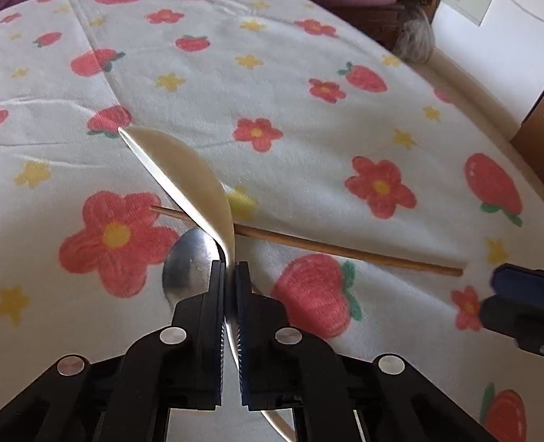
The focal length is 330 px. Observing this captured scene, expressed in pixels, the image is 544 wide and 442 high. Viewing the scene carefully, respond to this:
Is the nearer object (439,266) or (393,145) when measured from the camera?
(439,266)

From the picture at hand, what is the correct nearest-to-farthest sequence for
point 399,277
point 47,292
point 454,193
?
point 47,292 < point 399,277 < point 454,193

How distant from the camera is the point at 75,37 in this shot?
27.3 cm

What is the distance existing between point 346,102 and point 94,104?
0.217 m

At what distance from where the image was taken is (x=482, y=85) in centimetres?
130.7

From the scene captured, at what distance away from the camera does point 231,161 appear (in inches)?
8.53

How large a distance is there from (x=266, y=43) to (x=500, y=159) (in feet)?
0.936

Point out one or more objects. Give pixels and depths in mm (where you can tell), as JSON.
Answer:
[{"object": "tablecloth", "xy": [283, 81], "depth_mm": 278}, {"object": "metal spoon", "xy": [189, 266], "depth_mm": 155}, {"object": "white spoon", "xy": [184, 184]}]

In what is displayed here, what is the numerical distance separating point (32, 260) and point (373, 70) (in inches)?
14.07

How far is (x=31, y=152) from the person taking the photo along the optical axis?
7.38 inches

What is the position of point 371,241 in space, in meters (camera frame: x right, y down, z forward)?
(0.064, 0.014, 0.204)

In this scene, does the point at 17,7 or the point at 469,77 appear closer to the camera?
the point at 17,7

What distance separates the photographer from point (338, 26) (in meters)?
0.374

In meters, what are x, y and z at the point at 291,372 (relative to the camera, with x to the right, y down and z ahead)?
(0.006, 0.038, 0.076)

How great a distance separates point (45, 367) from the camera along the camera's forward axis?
0.126 meters

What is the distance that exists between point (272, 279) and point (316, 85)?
192mm

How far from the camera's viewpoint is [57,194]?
0.177 meters

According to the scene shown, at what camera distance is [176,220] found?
0.186m
